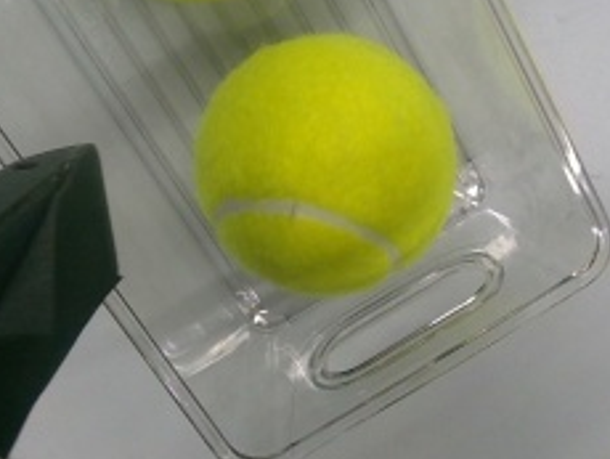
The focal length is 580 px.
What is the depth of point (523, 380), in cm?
21.7
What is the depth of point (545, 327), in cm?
21.3
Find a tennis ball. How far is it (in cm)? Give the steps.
Location: (324, 144)
Opposite edges: (324, 35), (324, 293)
Size in the image = 293 - 35 = 258 px
Physical size ≈ 5.8 cm
Distance = focal length × physical size / size in the image = 580 × 5.8 / 258 = 13.0 cm
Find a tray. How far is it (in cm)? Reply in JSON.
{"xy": [72, 62], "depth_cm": 17.5}
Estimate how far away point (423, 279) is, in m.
0.203
